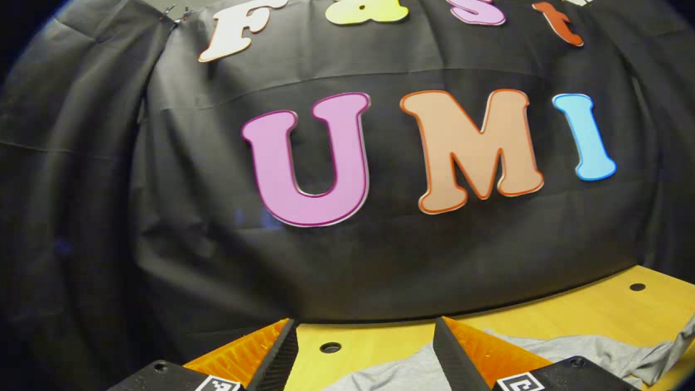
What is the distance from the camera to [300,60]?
647 millimetres

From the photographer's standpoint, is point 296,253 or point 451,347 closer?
point 451,347

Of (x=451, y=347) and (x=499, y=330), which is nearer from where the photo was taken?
(x=451, y=347)

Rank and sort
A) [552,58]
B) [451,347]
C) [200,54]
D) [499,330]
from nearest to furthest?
1. [451,347]
2. [499,330]
3. [552,58]
4. [200,54]

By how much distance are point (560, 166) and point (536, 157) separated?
8.3 cm

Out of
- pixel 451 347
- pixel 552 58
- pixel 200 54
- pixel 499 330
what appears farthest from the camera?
pixel 200 54

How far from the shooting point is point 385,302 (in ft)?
1.966

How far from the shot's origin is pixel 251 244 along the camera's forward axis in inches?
25.01

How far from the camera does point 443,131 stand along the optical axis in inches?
22.48

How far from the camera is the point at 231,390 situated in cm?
5.8

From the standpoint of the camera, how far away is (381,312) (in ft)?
1.979

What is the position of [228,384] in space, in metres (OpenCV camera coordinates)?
(-0.043, 0.073, 0.062)

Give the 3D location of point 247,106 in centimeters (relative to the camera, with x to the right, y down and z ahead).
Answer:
(-27.7, -27.7, 65.4)

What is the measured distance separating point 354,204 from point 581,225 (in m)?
0.608

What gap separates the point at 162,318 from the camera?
572 mm

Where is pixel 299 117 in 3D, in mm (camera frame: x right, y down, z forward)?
(-122, -223, 633)

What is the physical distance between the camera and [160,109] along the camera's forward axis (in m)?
0.650

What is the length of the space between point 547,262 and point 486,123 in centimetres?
42.4

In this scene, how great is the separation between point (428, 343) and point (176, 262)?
2.277 feet

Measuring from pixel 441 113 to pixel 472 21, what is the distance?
0.443m

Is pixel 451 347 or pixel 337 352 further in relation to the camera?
pixel 337 352

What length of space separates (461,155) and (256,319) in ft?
2.402

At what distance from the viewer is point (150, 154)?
63.3 centimetres
